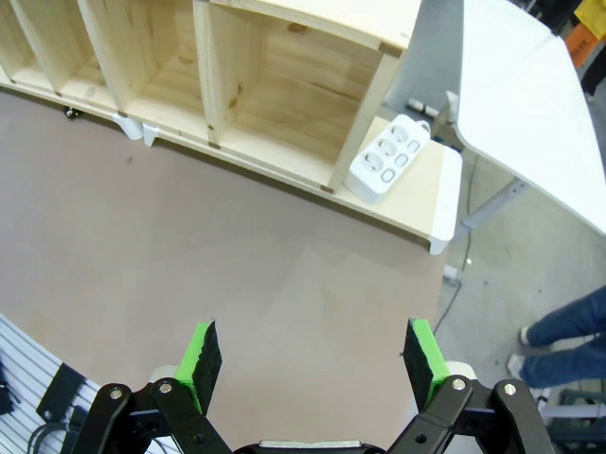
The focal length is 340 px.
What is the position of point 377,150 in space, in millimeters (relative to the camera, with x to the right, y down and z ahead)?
(119, -134, 533)

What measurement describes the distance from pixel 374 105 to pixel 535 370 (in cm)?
156.9

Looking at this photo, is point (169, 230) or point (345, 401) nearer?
point (345, 401)

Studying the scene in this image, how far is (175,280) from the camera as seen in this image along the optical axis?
49.4 centimetres

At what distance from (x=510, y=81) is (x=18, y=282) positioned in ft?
4.37

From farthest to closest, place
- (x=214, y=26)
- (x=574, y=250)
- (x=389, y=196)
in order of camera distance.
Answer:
(x=574, y=250) → (x=389, y=196) → (x=214, y=26)

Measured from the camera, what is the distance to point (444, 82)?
2.09 metres

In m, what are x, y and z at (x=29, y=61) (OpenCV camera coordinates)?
(-0.629, -0.397, 0.531)

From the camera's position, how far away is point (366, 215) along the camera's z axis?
1.918 feet

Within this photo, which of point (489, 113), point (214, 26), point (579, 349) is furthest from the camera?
point (579, 349)

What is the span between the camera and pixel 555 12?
253.5 cm

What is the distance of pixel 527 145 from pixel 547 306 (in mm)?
1352

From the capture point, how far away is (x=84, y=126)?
0.56 metres

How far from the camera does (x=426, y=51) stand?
2.21 metres

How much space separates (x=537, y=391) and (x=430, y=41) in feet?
8.30

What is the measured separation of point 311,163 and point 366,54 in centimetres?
19.6

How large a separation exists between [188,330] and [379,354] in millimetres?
289

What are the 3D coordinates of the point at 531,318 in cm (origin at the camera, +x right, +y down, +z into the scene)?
(125.7, 46.3, 156.1)

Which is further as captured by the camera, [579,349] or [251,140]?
[579,349]

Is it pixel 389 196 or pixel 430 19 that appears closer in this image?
pixel 389 196

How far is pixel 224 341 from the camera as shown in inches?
18.64

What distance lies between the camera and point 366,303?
1.730 feet

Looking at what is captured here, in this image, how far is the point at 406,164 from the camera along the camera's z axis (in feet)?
1.73
